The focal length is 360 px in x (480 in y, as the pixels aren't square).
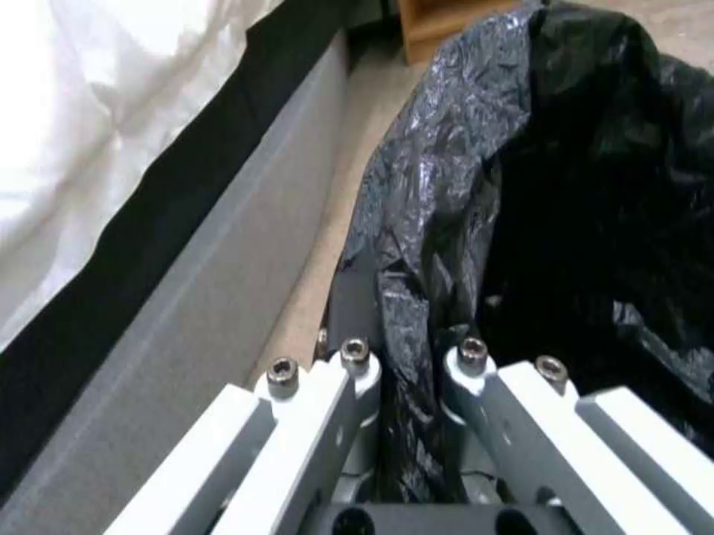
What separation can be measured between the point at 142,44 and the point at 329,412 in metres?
0.383

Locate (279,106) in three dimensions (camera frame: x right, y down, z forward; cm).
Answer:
(-14.2, -22.5, 67.3)

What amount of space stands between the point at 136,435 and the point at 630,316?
0.445 meters

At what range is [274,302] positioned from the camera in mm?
602

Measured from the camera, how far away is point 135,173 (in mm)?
373

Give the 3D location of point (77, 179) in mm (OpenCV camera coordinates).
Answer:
(-236, -56, 304)

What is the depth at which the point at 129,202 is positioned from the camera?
38.5 cm

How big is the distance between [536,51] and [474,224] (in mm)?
61

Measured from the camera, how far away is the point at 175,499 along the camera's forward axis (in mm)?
63

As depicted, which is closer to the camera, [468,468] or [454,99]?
[468,468]

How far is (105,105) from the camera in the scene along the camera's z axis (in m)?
0.325

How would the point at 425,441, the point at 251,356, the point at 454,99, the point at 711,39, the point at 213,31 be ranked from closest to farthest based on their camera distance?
the point at 425,441 → the point at 454,99 → the point at 213,31 → the point at 251,356 → the point at 711,39

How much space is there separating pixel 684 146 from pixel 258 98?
0.574 meters

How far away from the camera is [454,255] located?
0.115 m

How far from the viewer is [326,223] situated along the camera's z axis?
2.501ft

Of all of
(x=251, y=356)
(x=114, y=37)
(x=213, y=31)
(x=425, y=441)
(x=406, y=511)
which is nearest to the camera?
(x=406, y=511)

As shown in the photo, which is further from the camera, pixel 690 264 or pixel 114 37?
pixel 114 37

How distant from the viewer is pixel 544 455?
0.230 feet

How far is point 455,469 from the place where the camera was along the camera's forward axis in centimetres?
10.2

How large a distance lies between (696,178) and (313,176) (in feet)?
2.076

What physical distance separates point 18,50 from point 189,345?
0.267 metres

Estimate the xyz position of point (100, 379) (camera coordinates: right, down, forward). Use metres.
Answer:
(-0.260, 0.085, 0.365)

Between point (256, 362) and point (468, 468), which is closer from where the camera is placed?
point (468, 468)
